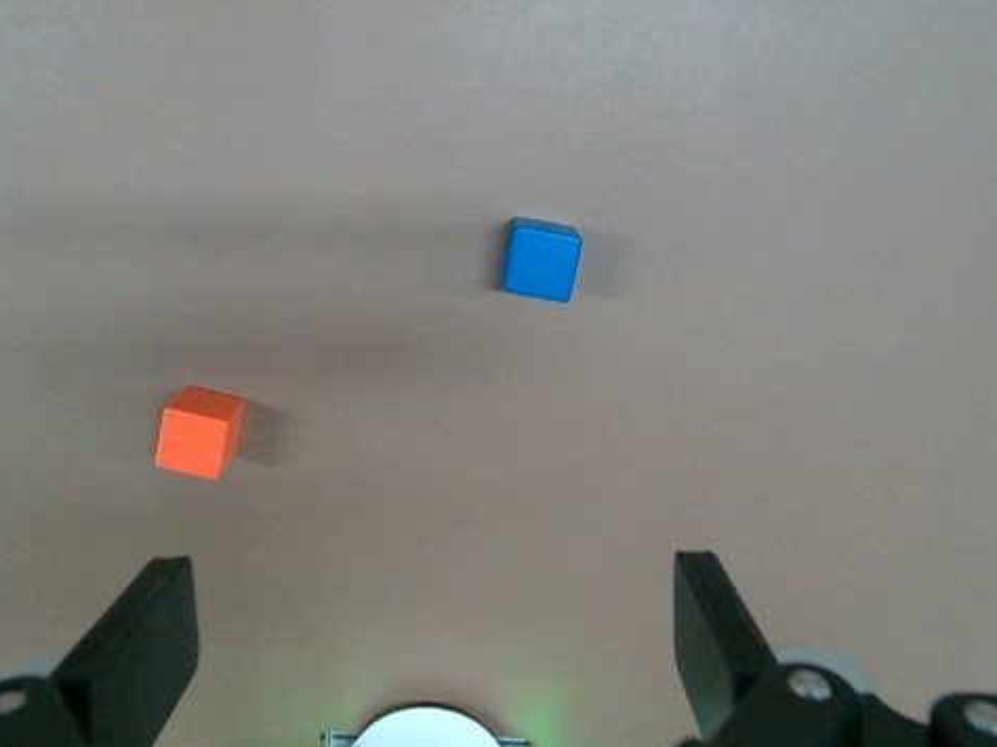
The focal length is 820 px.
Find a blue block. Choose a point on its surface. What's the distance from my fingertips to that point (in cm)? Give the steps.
Where the fingertips would meet: pixel (435, 567), depth: about 16.4 cm
Blue block: pixel (547, 247), depth: about 58.7 cm
Forward = object depth - fingertip depth = 58.7 - 16.4 = 42.3 cm
Right of the fingertips: about 5.3 cm
Down from the fingertips: about -7.6 cm
Straight-line distance = sqrt(forward^2 + right^2 + down^2) = sqrt(42.3^2 + 5.3^2 + (-7.6)^2) = 43.3 cm
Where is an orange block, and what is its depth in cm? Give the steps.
Pixel: (200, 424)
Opposite edges: (190, 472), (210, 390)
Apparent size = sqrt((210 - 190)^2 + (472 - 390)^2) = 84 px
Real size: about 6.5 cm
Depth = focal length * real size / apparent size = 820 * 6.5 / 84 = 63.5 cm
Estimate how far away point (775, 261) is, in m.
0.637
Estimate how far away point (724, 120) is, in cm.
61.4
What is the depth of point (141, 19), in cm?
60.1
